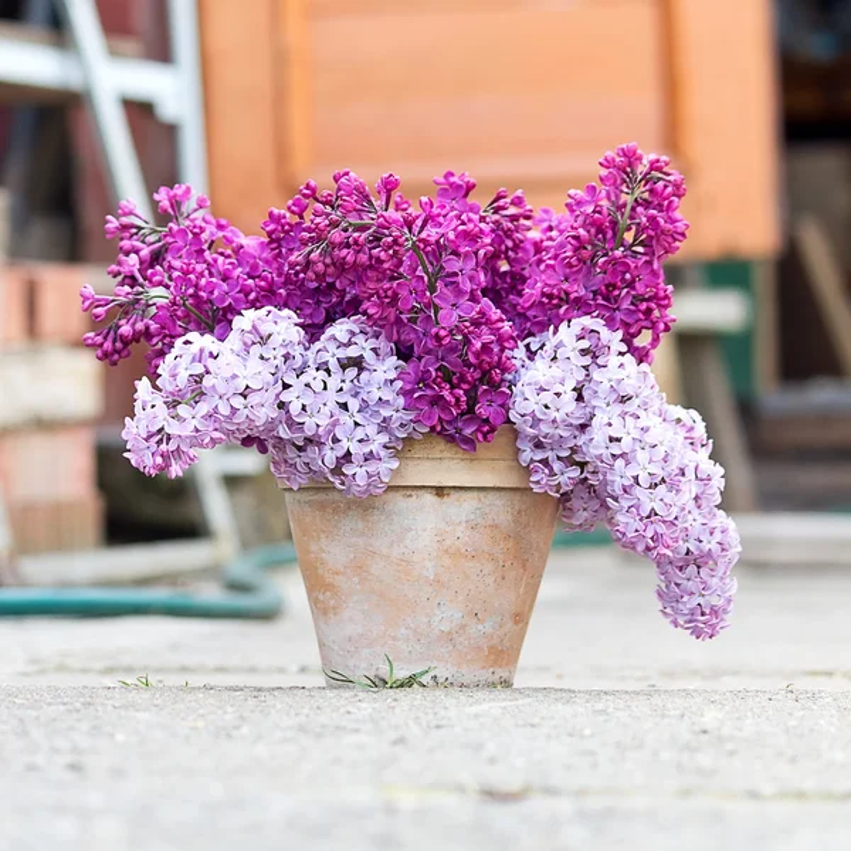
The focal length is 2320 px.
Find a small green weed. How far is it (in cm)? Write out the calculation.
Pixel: (382, 680)
Edges: (325, 675), (427, 675)
Apparent size = 427 - 325 = 102 px
Physical size: about 6.5 cm
Depth = focal length * physical size / apparent size = 2320 * 6.5 / 102 = 147.8 cm
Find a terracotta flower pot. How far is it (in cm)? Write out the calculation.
Pixel: (427, 566)
Edges: (314, 623), (552, 498)
Apparent size = sqrt((552 - 314)^2 + (623 - 498)^2) = 269 px
Physical size: about 17.3 cm
Depth = focal length * physical size / apparent size = 2320 * 17.3 / 269 = 149.2 cm
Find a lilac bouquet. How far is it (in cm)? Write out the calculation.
Pixel: (433, 349)
Edges: (87, 287), (699, 417)
Apparent size = sqrt((699 - 87)^2 + (417 - 287)^2) = 626 px
Physical size: about 39.8 cm
Depth = focal length * physical size / apparent size = 2320 * 39.8 / 626 = 147.5 cm
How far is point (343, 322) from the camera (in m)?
1.479
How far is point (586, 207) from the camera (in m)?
1.489
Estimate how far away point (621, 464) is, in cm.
146.1
